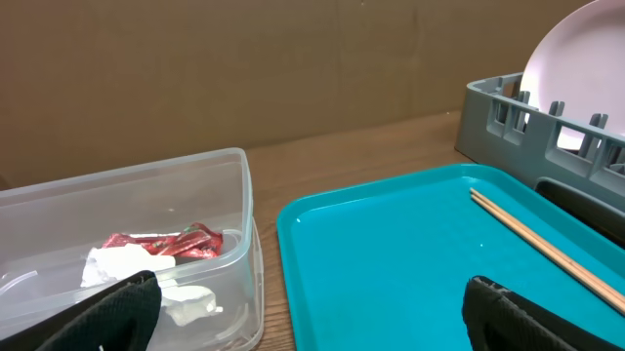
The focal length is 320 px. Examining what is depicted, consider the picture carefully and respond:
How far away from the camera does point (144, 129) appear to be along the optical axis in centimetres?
55.7

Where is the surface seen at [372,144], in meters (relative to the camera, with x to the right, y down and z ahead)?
(0.104, -0.056, 0.561)

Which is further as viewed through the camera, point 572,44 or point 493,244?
point 572,44

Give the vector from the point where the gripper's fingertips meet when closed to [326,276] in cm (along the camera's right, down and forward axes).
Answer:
(1.4, 6.5, 21.9)

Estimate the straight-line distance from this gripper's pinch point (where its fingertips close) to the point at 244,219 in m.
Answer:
0.148

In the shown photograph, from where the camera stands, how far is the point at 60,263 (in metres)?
0.360

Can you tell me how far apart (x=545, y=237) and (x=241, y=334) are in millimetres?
314

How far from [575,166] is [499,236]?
0.115 metres

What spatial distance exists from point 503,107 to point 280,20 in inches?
14.18

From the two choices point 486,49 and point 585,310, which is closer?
point 585,310

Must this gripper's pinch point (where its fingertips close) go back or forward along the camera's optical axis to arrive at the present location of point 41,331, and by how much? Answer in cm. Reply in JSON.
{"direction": "back", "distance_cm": 3.6}

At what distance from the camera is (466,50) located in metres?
0.601

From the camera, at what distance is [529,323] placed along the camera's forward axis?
0.068m

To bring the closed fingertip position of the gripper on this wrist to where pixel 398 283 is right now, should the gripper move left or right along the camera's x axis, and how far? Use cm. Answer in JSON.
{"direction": "right", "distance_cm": 8.1}

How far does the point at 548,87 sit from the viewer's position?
440 millimetres

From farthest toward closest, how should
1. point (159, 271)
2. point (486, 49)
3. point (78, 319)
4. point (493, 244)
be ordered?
1. point (486, 49)
2. point (493, 244)
3. point (159, 271)
4. point (78, 319)

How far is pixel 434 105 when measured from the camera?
643 millimetres

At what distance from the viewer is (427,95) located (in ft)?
2.061

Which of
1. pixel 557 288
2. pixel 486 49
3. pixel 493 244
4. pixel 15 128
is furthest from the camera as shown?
pixel 486 49

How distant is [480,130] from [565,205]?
158 mm

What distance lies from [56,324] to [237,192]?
311 millimetres

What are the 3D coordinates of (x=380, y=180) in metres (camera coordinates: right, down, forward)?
(0.088, 0.006, 0.420)

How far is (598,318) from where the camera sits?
247 mm

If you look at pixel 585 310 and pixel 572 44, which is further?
pixel 572 44

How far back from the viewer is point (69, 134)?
53.8 cm

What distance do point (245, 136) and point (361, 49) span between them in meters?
0.263

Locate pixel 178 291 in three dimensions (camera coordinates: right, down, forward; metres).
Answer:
(-0.088, 0.074, 0.205)
